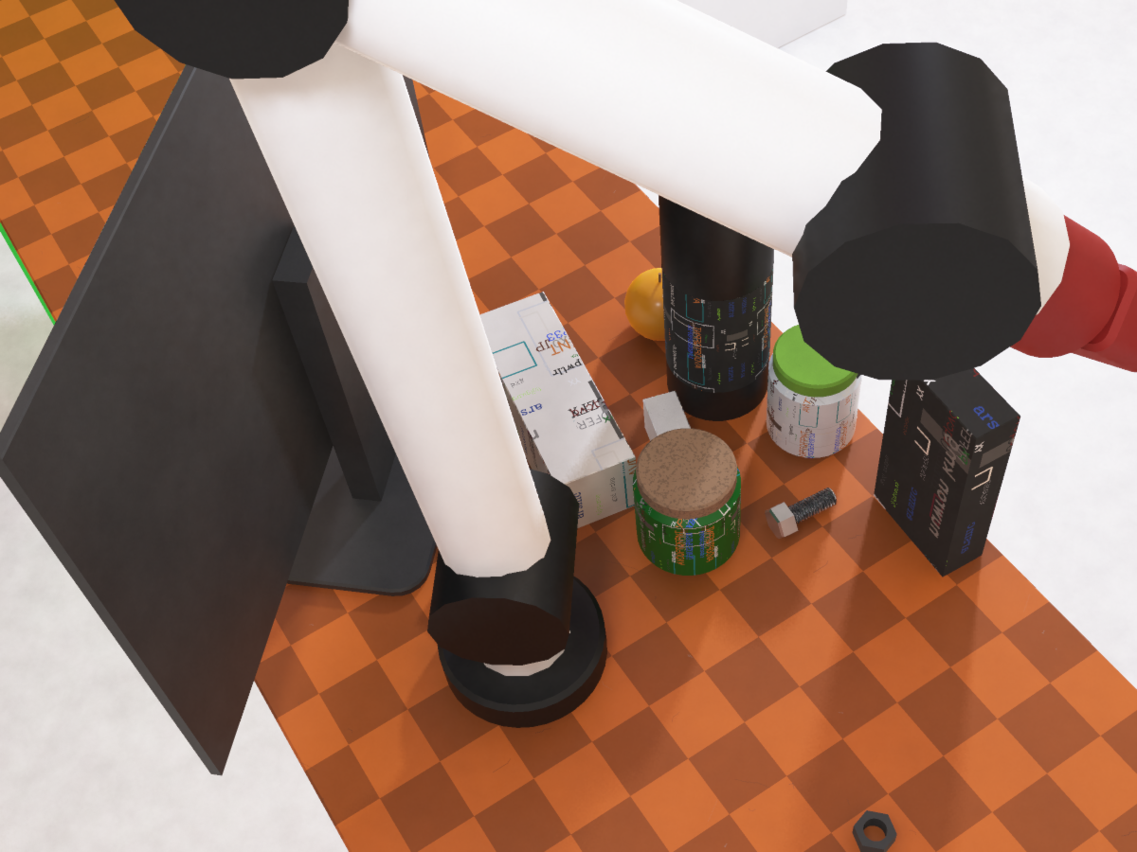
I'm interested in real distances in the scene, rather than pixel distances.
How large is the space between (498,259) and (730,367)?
296 mm

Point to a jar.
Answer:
(687,502)

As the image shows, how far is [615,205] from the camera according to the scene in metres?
1.392

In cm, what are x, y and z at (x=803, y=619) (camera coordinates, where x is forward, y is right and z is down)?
(110.9, 18.2, 14.9)

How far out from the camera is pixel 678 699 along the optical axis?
1.078 meters

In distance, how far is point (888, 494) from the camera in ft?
3.748

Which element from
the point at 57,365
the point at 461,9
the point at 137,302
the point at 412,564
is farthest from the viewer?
the point at 412,564

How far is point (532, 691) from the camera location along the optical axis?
3.456 ft

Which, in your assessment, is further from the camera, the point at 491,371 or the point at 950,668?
the point at 950,668

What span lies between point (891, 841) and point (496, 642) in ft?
0.996

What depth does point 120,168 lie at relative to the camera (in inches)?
58.42

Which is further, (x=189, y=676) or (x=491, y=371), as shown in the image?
(x=189, y=676)

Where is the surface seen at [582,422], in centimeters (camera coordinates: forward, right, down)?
(115.4, 1.1, -0.3)

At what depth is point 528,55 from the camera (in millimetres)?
564

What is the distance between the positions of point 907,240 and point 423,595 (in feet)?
2.237

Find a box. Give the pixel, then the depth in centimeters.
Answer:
[945,463], 103.0 centimeters

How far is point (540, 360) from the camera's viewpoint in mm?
1196

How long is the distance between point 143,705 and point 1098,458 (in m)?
1.499

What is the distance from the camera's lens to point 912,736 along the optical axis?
1045 mm
